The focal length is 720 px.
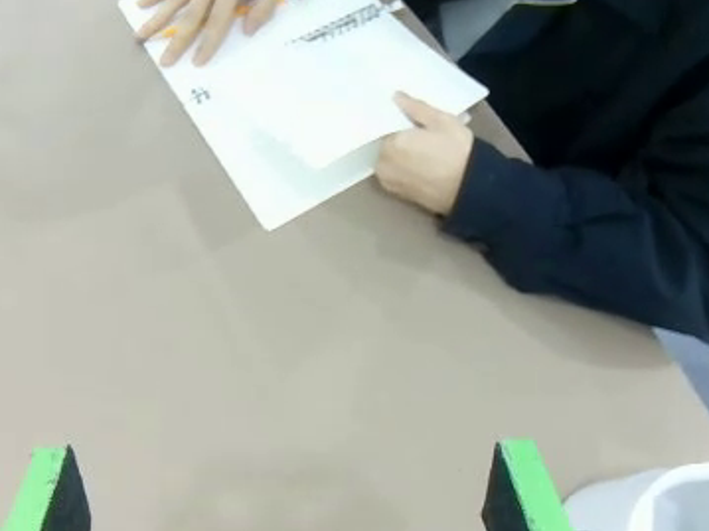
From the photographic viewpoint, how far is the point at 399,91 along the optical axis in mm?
584

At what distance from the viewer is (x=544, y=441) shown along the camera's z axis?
522 millimetres

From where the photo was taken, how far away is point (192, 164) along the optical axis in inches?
22.58

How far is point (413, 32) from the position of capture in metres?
0.65

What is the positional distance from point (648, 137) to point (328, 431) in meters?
0.34

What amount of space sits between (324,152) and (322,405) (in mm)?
204

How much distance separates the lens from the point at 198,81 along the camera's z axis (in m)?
0.60

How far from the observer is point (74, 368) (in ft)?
1.66

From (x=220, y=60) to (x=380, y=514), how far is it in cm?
40.2

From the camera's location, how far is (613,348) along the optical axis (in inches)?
21.75

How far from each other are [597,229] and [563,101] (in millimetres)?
151

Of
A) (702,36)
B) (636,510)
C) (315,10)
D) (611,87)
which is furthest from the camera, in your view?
(315,10)

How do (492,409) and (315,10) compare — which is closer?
(492,409)

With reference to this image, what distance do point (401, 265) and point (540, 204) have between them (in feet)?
0.39

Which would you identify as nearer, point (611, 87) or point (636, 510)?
point (636, 510)

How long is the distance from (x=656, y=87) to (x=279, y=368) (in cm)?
35.9

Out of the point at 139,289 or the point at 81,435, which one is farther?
the point at 139,289

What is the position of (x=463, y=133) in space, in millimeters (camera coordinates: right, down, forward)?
(84, -102, 546)

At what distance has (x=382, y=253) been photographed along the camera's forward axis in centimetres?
56.2

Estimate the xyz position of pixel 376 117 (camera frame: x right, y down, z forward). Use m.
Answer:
(0.018, -0.125, 0.599)

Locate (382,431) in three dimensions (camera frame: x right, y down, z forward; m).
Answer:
(0.020, 0.120, 0.514)

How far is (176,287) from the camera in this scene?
53.6 cm

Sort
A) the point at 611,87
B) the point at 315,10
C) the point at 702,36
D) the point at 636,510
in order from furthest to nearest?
the point at 315,10 → the point at 611,87 → the point at 702,36 → the point at 636,510
